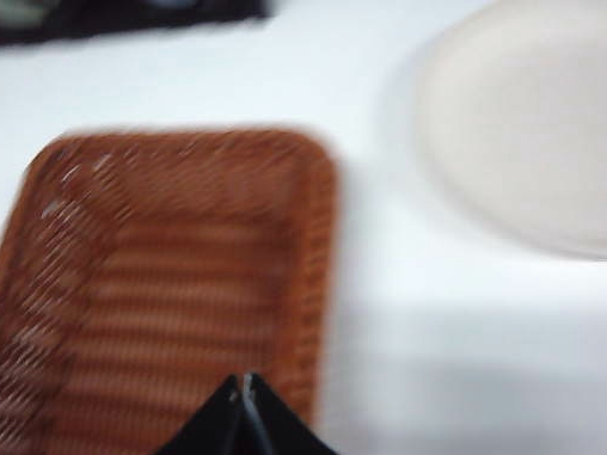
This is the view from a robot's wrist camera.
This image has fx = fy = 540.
how far the white plate at (521, 125) from gripper fingers
I need it in inches. Just the number.
11.8
What's the distance between the gripper's fingertips and the basket at (152, 324), in inches? Just the number.
9.2
